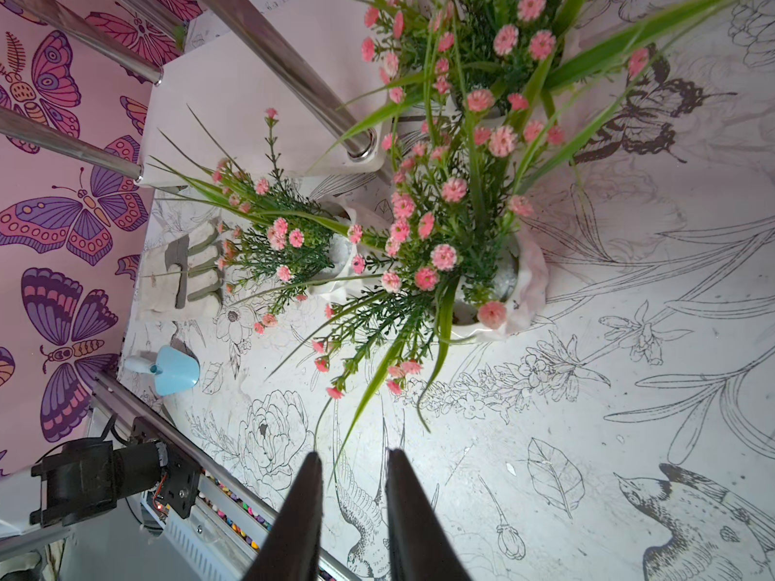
* **the pink plants at (449, 216) depth along approach from fingertips (millimeters):** 88
* **Aim at the pink plants at (449, 216) image vertical direction:** up
* **the pink plants at (449, 216) left-right relation to gripper:** right
